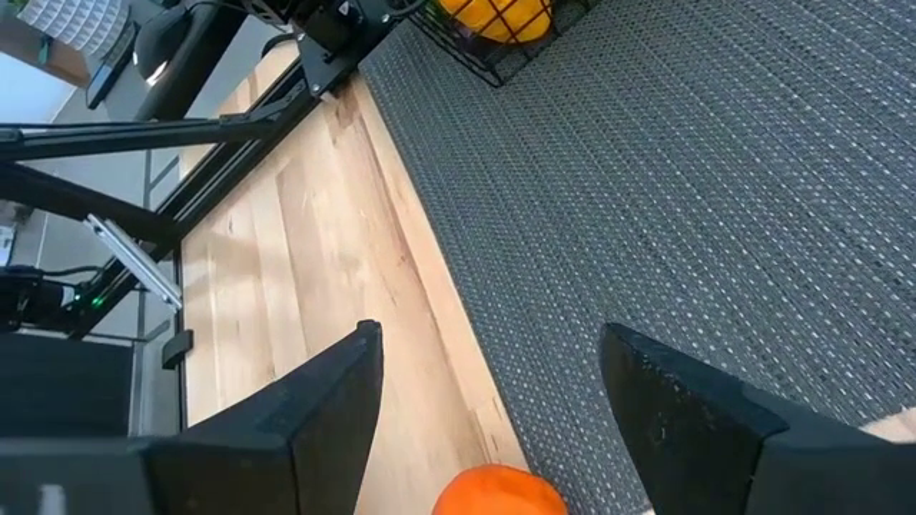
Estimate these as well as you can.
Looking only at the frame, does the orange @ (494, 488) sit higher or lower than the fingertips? lower
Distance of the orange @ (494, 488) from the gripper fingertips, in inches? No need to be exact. 6 inches
